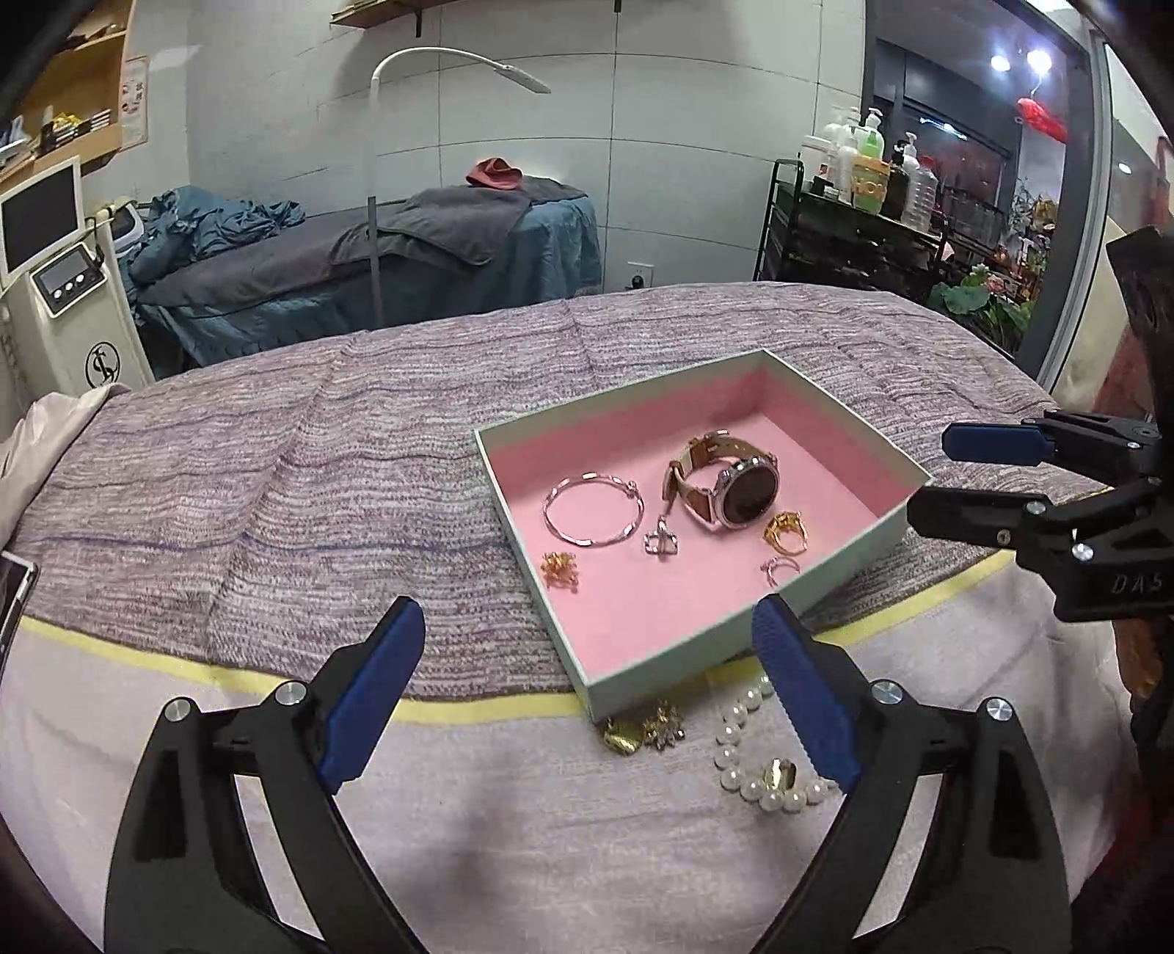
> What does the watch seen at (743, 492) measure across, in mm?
~62 millimeters
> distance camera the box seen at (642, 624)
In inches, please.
~7.8 inches
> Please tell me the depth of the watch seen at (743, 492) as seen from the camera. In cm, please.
~21.9 centimeters
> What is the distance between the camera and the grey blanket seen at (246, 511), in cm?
~22.9 centimeters
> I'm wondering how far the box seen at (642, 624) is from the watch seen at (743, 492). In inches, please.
~3.3 inches
